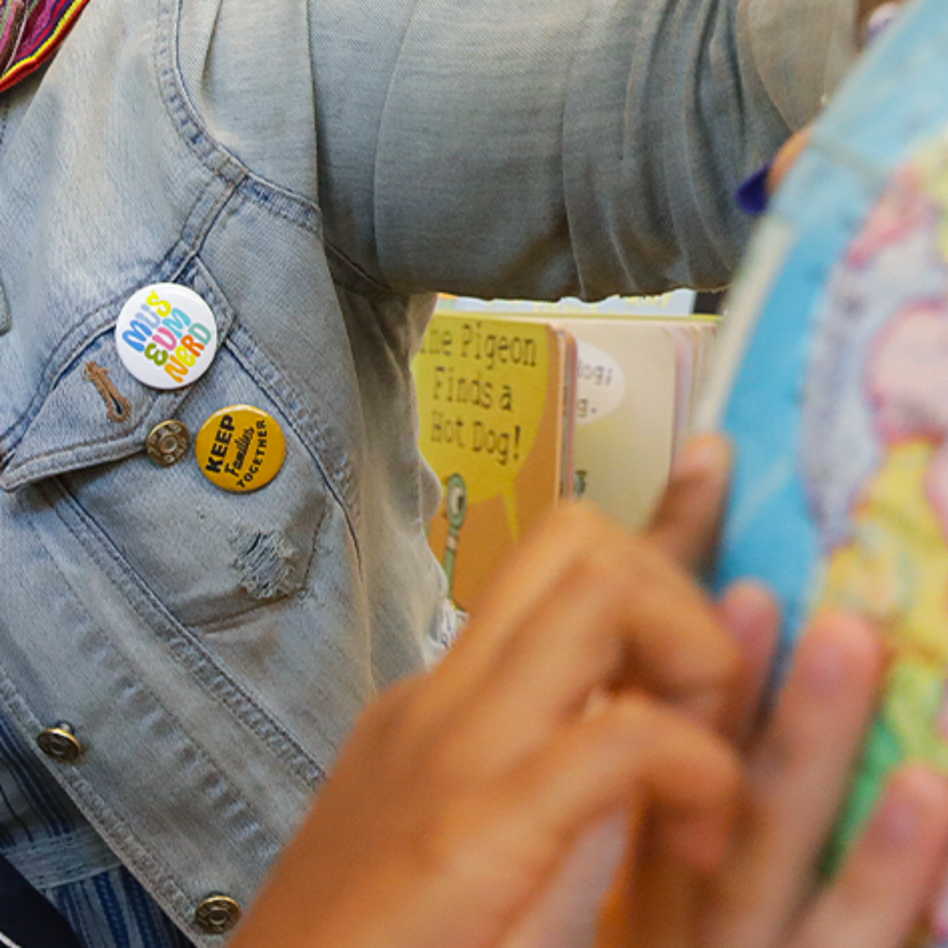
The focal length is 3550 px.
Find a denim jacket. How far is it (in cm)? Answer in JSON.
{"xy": [311, 279], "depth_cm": 134.8}
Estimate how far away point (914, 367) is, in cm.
78.8
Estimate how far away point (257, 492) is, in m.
1.358
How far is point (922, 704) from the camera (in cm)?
78.6
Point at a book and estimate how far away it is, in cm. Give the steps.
Location: (494, 435)
Edge pixels: (471, 614), (506, 315)
Apparent size = sqrt((506 - 471)^2 + (614 - 315)^2) = 301 px
True size: about 16.2 cm
Distance = focal length * true size / apparent size = 3550 * 16.2 / 301 = 191.1 cm
